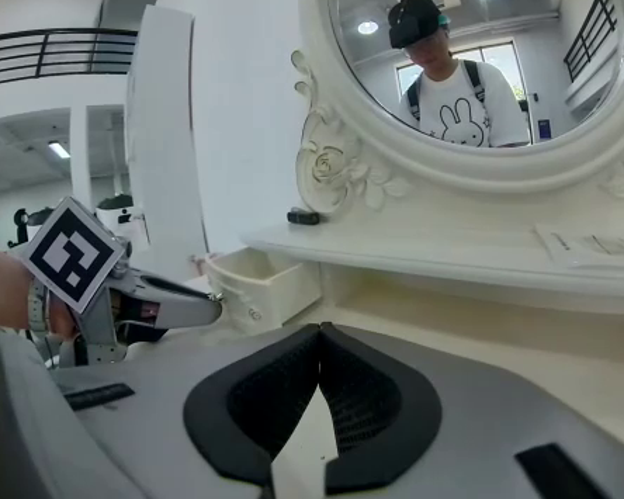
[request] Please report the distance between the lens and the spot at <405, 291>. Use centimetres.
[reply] approximately 27.6 centimetres
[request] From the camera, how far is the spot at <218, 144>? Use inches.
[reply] approximately 25.3 inches
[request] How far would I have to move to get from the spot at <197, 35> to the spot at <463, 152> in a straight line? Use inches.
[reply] approximately 46.5 inches
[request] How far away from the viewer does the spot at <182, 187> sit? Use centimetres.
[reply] approximately 82.6 centimetres
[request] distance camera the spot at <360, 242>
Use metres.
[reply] approximately 0.249 metres
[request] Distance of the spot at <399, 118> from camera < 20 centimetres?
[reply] no
